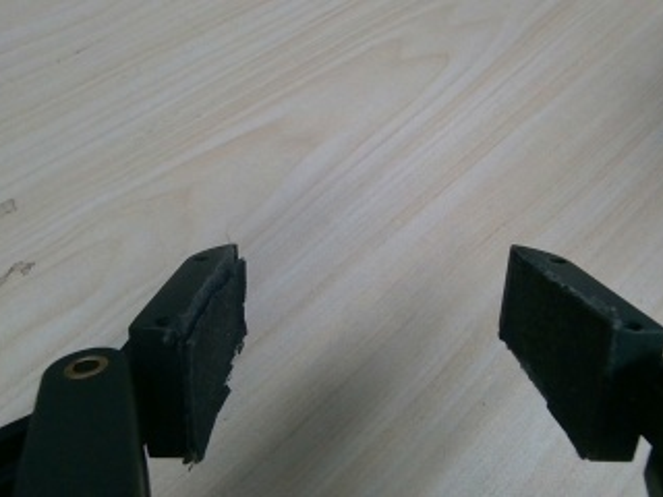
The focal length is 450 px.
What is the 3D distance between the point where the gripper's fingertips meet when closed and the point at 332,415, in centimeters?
5.1

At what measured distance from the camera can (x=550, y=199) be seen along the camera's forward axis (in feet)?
0.575

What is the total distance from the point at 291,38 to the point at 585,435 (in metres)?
0.195

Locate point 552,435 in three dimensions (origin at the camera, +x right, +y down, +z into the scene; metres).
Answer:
(0.067, 0.057, 0.136)

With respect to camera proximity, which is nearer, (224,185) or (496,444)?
(496,444)

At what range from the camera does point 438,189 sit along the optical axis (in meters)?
0.175

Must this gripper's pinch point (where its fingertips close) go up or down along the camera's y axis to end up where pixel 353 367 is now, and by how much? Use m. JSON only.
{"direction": "down", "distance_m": 0.031}

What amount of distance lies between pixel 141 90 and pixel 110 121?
0.020m

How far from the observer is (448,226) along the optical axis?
168mm

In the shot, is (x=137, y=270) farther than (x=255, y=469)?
Yes

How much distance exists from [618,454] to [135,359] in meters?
0.079

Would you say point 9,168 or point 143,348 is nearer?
point 143,348

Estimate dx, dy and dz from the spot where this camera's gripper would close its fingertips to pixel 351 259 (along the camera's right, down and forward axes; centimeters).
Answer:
(-0.4, -0.2, 4.7)

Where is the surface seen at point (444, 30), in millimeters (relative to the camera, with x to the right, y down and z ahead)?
(55, -106, 216)

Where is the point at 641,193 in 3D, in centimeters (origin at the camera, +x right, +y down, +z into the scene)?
(12.5, -2.2, 17.9)

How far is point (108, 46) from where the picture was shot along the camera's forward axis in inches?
7.84

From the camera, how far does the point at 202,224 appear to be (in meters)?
0.162

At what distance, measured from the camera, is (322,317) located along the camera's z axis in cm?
14.9

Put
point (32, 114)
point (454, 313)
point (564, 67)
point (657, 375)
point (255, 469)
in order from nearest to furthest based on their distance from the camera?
1. point (657, 375)
2. point (255, 469)
3. point (454, 313)
4. point (32, 114)
5. point (564, 67)

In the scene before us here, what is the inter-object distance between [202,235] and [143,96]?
0.239 feet

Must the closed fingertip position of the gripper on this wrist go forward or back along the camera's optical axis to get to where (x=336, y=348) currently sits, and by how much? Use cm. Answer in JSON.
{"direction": "forward", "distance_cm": 3.2}

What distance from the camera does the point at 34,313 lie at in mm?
145

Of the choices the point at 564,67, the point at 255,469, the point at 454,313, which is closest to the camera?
the point at 255,469

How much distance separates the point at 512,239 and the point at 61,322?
159mm

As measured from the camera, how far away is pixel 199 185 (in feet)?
0.556

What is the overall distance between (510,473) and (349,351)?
5.9 cm

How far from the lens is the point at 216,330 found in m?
0.086
